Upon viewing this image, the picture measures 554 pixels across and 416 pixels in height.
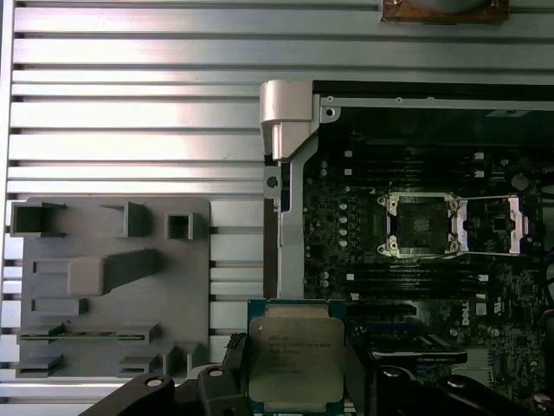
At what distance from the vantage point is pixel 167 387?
0.10 metres

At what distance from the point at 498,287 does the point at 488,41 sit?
302 millimetres

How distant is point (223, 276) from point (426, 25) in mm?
398

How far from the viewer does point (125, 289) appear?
0.40 meters

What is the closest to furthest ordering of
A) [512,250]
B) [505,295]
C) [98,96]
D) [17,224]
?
[512,250], [17,224], [505,295], [98,96]

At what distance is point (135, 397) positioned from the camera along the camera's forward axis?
0.10m

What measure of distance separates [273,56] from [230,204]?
189mm

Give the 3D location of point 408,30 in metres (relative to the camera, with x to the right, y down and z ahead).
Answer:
(0.165, -0.227, 0.425)

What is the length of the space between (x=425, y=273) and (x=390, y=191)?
0.10 metres

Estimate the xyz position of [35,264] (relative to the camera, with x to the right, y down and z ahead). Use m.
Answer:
(-0.274, 0.059, 0.386)

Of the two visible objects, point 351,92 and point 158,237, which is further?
point 158,237

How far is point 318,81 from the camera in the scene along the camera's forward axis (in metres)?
0.24

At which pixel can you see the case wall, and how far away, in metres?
(290, 217), 0.254 metres

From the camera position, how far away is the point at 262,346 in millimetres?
153

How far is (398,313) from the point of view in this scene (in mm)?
385

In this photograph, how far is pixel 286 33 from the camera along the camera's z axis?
0.42m

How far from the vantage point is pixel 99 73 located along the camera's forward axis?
16.39 inches
